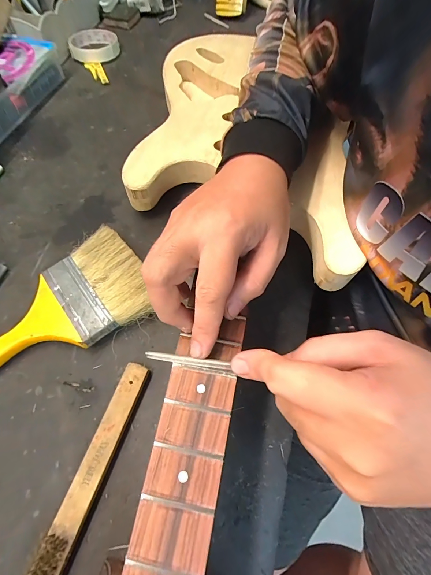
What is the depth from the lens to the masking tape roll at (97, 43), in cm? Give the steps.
Opposite edges: (68, 45), (120, 46)
Actual span across the line of sight ≈ 9.4 cm
Span in the image = sqrt((120 - 68)^2 + (46 - 45)^2) = 52 px
Focal length ≈ 280 px
Depth = focal length * actual span / span in the image = 280 * 9.4 / 52 = 50.6 cm
